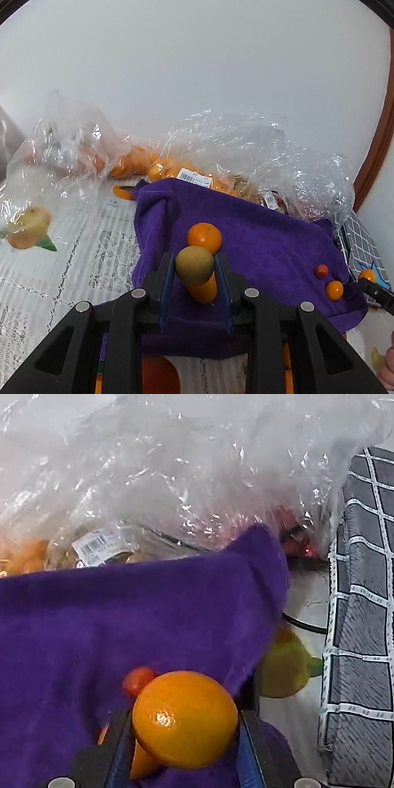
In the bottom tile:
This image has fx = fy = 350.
> Is the large orange @ (185, 719)'s width under 0.6 inches?
no
